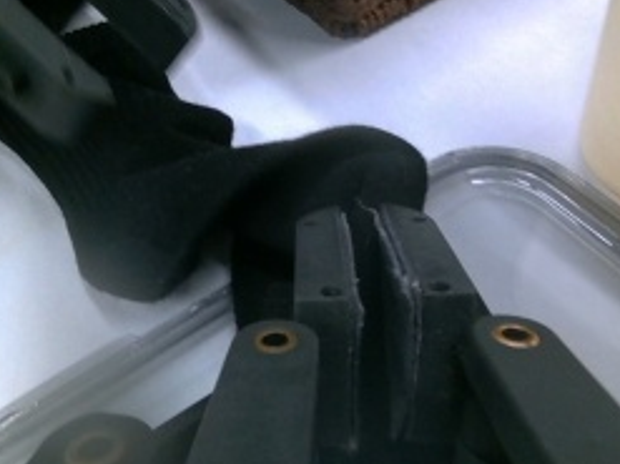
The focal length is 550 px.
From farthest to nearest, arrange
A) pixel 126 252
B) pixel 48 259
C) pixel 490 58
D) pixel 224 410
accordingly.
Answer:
1. pixel 490 58
2. pixel 48 259
3. pixel 126 252
4. pixel 224 410

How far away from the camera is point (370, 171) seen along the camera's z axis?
0.118m

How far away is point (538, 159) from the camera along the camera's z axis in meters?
0.161

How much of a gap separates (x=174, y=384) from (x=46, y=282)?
5.9 centimetres

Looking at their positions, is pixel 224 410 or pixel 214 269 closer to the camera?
pixel 224 410

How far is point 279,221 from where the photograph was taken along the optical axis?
11.9 centimetres

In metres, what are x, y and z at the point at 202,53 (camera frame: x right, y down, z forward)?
(-0.044, -0.073, 0.222)

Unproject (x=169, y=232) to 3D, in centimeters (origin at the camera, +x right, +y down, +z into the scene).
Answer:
(-3.4, 0.0, 13.1)

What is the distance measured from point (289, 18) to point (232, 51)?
0.095 feet

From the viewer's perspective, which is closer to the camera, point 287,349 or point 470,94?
point 287,349

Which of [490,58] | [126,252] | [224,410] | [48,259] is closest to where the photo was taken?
[224,410]

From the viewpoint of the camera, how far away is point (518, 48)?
0.195 metres

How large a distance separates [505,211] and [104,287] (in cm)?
11.6

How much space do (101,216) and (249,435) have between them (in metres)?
0.121

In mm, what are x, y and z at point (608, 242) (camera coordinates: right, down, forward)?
(79, 3, 143)

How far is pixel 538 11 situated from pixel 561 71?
0.117 feet

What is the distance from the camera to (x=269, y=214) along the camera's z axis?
0.122 meters

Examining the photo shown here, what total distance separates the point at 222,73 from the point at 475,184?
0.358 ft

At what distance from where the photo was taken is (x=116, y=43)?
182mm

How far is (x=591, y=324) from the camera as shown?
0.132 metres

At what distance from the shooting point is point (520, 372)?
2.43 inches

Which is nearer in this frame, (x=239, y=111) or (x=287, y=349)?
(x=287, y=349)

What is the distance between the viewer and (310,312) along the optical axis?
0.075 m
